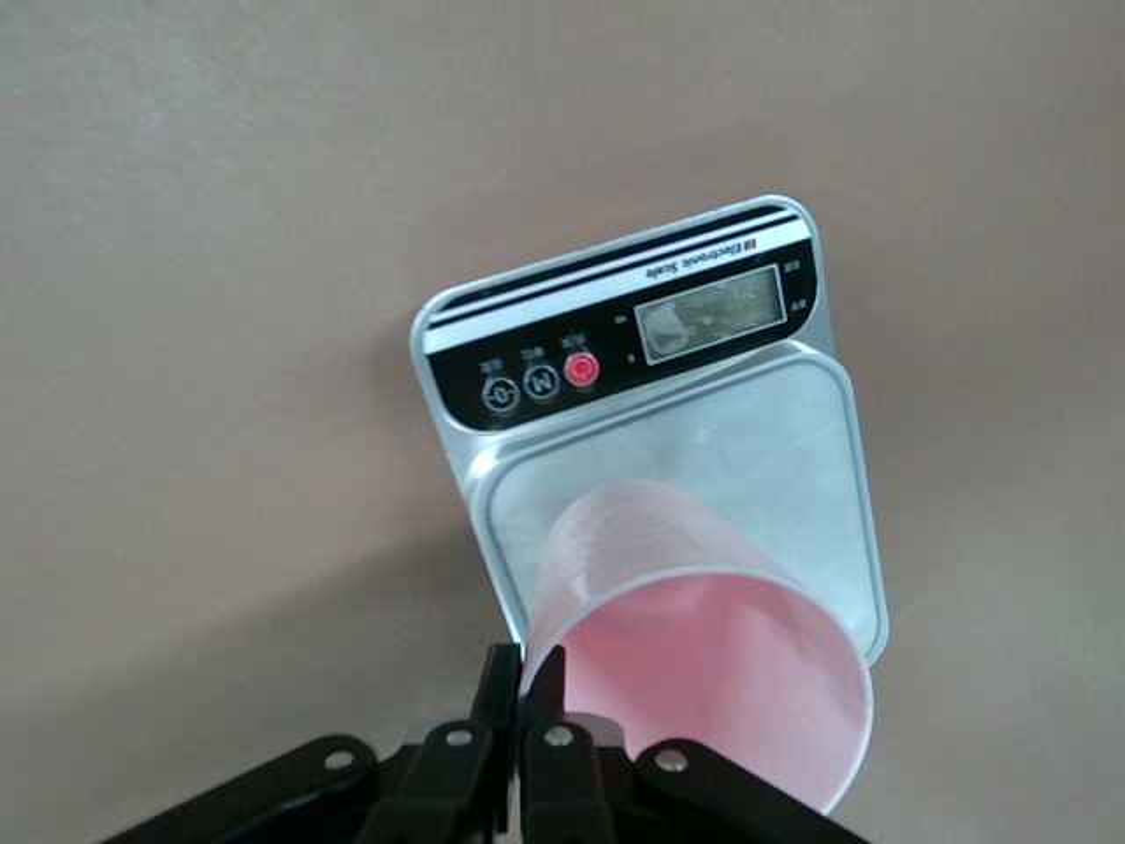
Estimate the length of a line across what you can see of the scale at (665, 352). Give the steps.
Actual span: about 15.2 cm
Edges: (467, 508), (857, 421)
Apparent span = sqrt((857 - 467)^2 + (508 - 421)^2) = 400 px
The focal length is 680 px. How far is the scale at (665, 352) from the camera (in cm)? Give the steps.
Distance from the camera = focal length * actual span / apparent span = 680 * 15.2 / 400 = 25.8 cm
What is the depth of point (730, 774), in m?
0.11
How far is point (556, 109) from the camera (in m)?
0.23
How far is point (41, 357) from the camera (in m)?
0.22
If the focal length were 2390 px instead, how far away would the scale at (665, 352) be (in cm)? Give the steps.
Distance from the camera = focal length * actual span / apparent span = 2390 * 15.2 / 400 = 90.8 cm
